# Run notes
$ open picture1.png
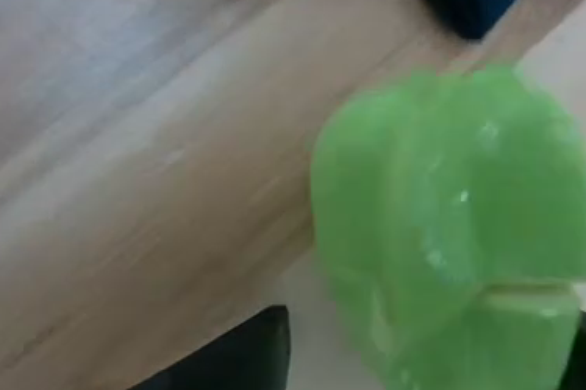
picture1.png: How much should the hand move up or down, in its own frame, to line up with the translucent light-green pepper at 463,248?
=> 2.4 cm up relative to the gripper axis.
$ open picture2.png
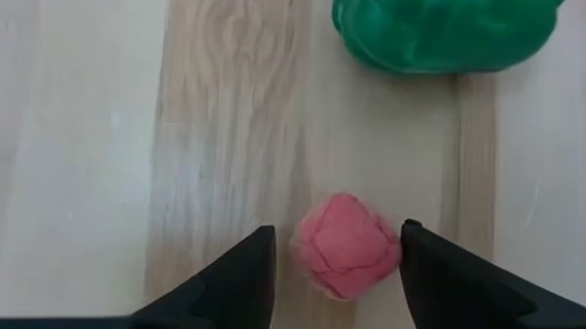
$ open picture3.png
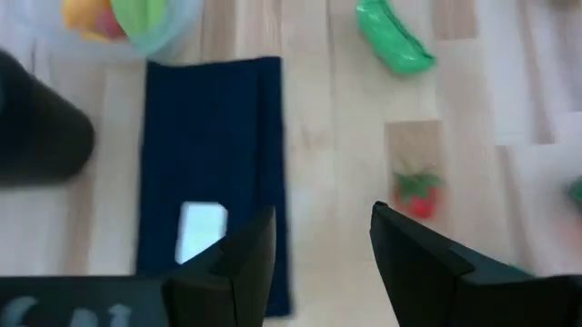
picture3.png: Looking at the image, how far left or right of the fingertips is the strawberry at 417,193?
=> About 8.0 cm to the right, I think.
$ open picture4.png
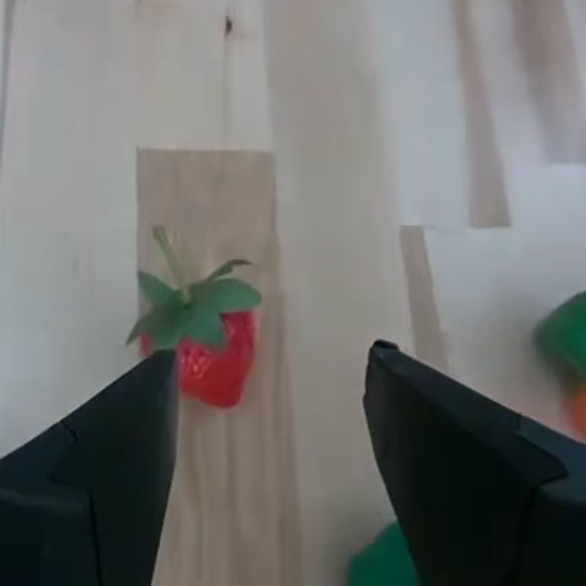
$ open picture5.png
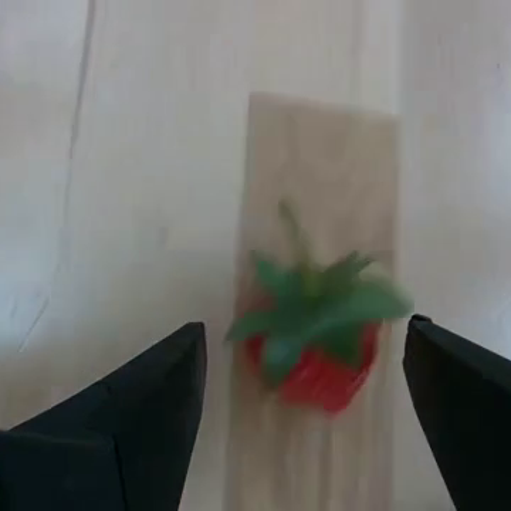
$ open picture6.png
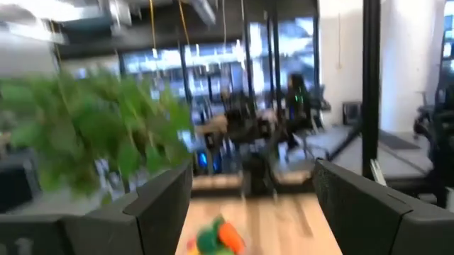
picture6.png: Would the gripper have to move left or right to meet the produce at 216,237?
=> Easy: left.
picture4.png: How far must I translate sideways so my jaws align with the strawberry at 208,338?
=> Approximately 1.2 cm to the left.
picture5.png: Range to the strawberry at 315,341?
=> It's roughly 9.7 cm from the lens.
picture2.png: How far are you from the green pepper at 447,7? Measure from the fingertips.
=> approx 6.4 cm
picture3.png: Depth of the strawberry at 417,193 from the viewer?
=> I'd say 21.4 cm.
